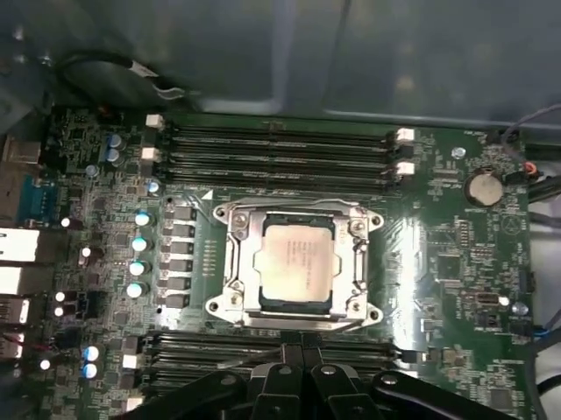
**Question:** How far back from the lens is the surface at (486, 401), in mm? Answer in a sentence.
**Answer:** Seen from the camera, the surface at (486, 401) lies at a depth of 201 mm.

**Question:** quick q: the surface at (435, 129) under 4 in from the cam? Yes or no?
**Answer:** No

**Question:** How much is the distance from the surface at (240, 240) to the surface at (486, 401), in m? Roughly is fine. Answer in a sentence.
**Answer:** The vector from the surface at (240, 240) to the surface at (486, 401) has a length of 0.17 m.

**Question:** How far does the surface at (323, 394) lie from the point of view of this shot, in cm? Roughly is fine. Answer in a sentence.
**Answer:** Seen from the camera, the surface at (323, 394) lies at a depth of 10 cm.

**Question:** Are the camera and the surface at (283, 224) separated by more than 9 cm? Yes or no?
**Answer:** Yes

